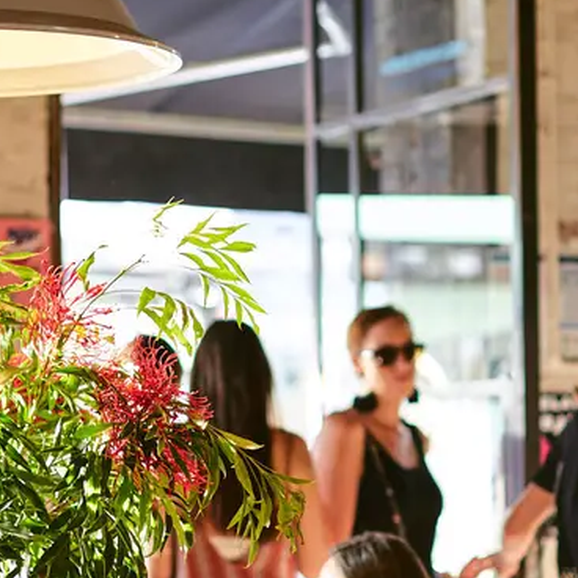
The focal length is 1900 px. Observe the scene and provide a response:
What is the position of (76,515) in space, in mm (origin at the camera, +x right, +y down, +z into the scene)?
(-271, 288, 2402)

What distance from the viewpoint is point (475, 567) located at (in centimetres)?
515

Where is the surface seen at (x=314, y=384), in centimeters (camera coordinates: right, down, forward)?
(9, 33, 649)

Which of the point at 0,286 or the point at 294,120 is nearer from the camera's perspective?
the point at 0,286

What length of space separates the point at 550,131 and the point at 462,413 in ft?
3.13

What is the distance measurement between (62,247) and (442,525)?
1.61 m

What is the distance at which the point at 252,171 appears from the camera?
37.6ft

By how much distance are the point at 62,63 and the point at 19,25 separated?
529mm

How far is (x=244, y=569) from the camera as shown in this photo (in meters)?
4.01

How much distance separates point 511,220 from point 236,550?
181cm

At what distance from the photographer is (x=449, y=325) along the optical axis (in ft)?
20.1

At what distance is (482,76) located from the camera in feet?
19.9

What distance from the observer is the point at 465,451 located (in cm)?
601

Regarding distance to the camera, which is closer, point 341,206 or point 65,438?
point 65,438

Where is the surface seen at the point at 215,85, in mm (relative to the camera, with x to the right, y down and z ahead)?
(-415, -1155, 10851)

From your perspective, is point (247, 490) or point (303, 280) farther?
point (303, 280)

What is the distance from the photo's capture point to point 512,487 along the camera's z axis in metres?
5.58

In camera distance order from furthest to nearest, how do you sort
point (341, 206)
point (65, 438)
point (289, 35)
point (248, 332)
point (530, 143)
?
point (289, 35)
point (341, 206)
point (530, 143)
point (248, 332)
point (65, 438)

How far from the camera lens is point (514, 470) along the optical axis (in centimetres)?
548

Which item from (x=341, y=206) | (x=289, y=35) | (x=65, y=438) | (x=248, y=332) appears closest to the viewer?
(x=65, y=438)

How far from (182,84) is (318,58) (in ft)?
14.1

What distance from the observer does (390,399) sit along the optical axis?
16.6ft

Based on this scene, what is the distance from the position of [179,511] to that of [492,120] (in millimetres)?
3740
